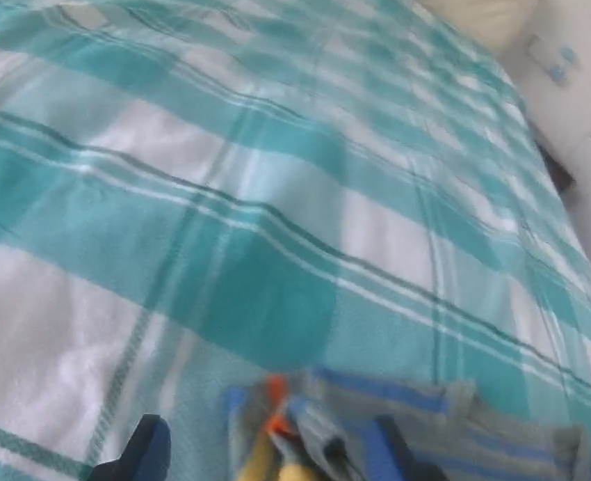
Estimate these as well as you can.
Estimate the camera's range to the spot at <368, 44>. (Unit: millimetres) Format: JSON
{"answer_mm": 803}
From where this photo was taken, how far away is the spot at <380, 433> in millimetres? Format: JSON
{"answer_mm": 101}
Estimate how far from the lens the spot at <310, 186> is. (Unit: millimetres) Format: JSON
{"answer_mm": 303}
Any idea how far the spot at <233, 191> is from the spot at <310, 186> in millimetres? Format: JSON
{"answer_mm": 65}
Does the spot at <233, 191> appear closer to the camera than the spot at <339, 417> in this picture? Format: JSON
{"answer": false}
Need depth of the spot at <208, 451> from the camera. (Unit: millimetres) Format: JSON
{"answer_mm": 153}
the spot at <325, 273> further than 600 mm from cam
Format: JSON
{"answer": false}
